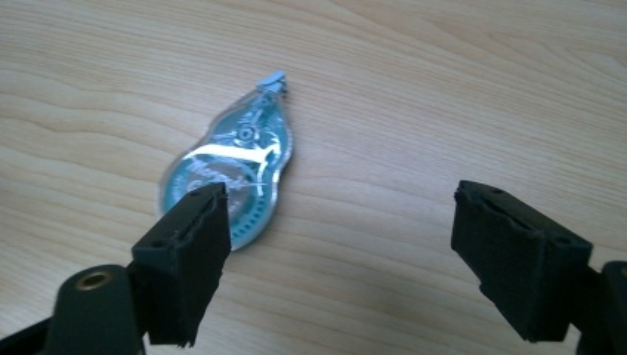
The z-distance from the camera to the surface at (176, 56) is 0.18 m.
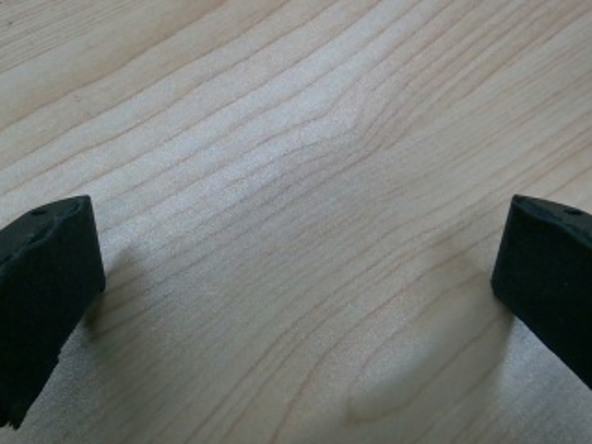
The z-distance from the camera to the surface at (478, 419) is 0.09 m.
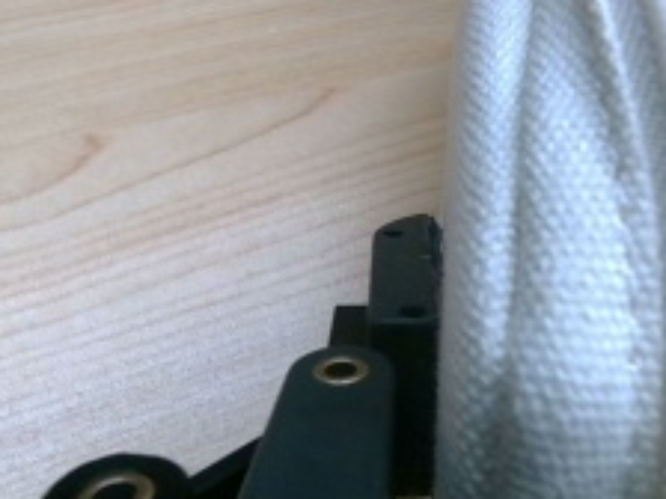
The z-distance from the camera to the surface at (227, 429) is 0.13 m.
